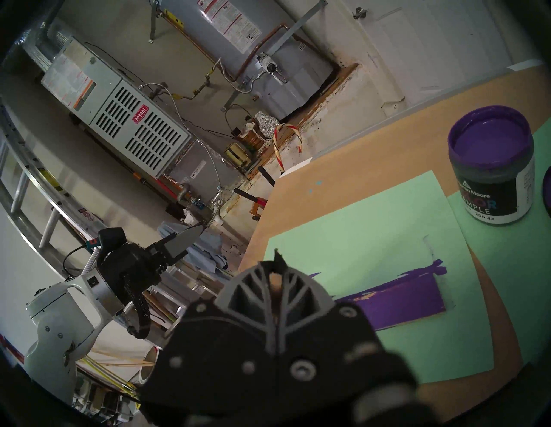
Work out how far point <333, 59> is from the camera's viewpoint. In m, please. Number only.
1.519

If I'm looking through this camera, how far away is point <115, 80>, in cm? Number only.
99.9

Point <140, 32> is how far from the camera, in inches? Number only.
57.3

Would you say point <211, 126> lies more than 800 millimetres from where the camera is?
Yes.

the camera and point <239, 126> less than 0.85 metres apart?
No.

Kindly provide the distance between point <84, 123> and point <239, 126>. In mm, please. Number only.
1359

